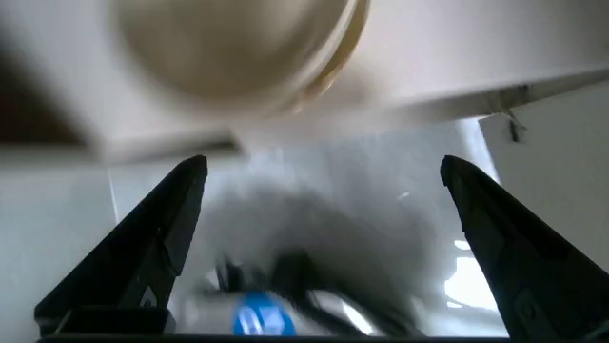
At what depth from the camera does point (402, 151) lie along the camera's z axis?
0.614 metres

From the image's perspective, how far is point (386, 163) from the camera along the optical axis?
62.2 cm

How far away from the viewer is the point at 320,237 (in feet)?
2.177

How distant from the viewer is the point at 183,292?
0.753m

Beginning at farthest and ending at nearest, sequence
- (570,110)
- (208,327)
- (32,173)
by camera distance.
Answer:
1. (32,173)
2. (208,327)
3. (570,110)

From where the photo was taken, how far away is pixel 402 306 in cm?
63.1

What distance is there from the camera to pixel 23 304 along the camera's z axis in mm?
569

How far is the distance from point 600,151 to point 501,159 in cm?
19.1

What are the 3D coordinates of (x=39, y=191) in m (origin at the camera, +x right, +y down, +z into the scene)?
(-0.526, 0.041, 0.611)

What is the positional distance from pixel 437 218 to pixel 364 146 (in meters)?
0.200

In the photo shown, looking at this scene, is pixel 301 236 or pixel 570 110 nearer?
pixel 570 110

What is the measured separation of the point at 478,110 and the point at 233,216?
52.4 cm

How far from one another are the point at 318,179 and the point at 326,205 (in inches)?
2.25

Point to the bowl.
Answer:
(228, 48)

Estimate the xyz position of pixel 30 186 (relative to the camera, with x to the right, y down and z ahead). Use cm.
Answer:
(-53.0, 3.0, 59.7)

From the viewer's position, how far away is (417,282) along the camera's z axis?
0.623 m

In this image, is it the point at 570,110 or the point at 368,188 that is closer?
the point at 570,110

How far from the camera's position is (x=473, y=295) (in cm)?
60.0
